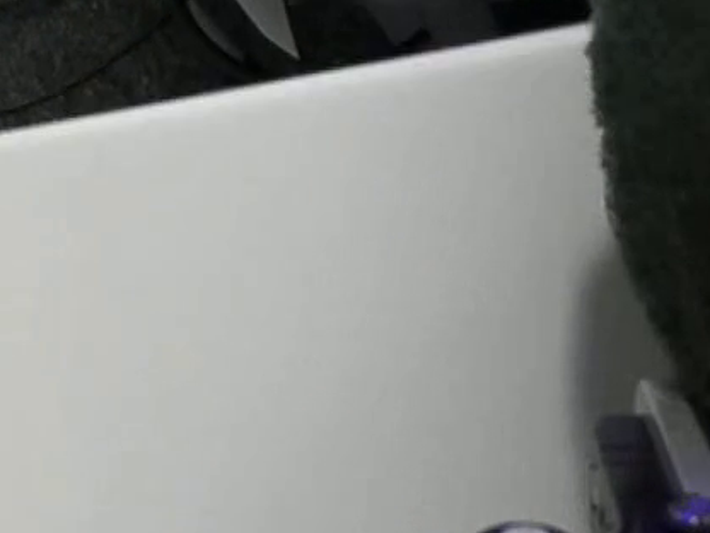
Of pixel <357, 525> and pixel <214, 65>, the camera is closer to pixel <357, 525>.
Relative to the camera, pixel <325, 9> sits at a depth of 0.67 meters.
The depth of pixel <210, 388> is 0.21 meters.
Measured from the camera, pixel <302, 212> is 0.21 meters away.
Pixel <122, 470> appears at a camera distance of 0.21 meters.
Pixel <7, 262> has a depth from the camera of 0.22 meters.
